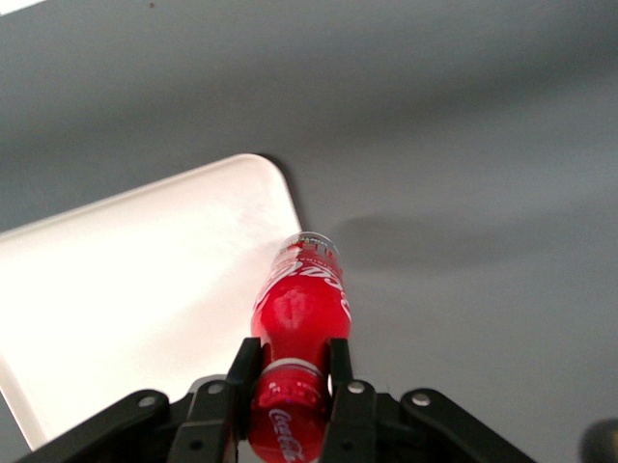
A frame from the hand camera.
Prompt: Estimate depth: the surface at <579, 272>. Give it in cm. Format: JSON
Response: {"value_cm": 35.2}

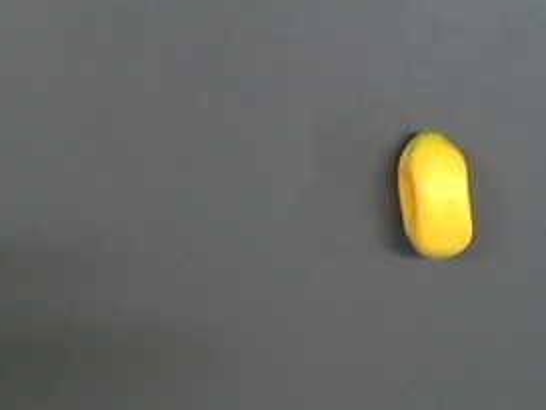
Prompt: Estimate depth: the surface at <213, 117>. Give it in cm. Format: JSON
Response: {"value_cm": 52.7}

